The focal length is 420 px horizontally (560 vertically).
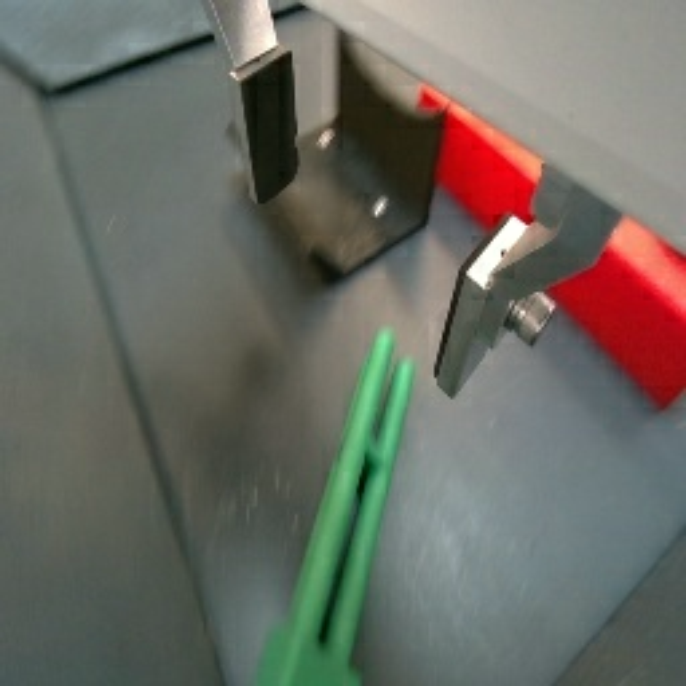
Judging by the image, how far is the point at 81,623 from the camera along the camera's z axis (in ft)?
0.514

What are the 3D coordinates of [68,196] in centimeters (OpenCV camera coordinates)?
(-20.7, -8.5, 32.2)

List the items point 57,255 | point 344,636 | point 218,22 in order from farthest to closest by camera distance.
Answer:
point 57,255, point 344,636, point 218,22

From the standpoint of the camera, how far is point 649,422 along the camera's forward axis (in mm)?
246

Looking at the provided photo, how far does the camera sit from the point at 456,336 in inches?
4.99

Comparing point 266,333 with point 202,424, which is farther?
point 266,333

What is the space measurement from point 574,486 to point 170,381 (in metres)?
0.238

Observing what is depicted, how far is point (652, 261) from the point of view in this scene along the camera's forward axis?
236mm

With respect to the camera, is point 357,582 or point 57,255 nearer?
point 357,582

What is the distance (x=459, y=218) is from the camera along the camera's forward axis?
324mm

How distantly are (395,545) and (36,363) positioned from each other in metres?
0.196

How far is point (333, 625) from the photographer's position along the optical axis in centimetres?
17.9

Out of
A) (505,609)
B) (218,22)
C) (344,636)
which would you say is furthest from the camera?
(505,609)

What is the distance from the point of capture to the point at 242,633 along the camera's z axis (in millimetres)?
195

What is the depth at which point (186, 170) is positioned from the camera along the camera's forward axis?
34.7cm

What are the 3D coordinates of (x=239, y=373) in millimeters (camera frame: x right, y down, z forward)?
(-59, 14, 259)

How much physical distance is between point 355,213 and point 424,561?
19.0cm

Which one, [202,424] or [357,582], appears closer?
[357,582]

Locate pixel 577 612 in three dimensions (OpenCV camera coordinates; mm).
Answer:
(117, 98, 200)

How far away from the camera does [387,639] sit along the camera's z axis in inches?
7.67

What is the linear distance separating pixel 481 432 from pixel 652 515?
93mm

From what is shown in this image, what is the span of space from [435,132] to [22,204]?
27.7cm

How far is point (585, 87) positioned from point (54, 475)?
0.704 feet
